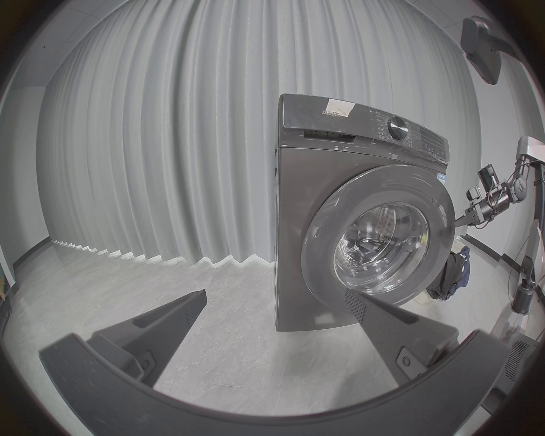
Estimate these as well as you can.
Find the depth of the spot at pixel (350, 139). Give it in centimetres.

28.5 centimeters

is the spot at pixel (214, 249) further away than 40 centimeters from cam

yes

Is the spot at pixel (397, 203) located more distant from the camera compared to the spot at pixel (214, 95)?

no

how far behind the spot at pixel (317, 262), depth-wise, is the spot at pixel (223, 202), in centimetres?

51.2 centimeters

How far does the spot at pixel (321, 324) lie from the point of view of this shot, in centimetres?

53.0 centimeters

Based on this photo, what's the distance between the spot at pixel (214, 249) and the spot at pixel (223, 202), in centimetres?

34.3 centimeters

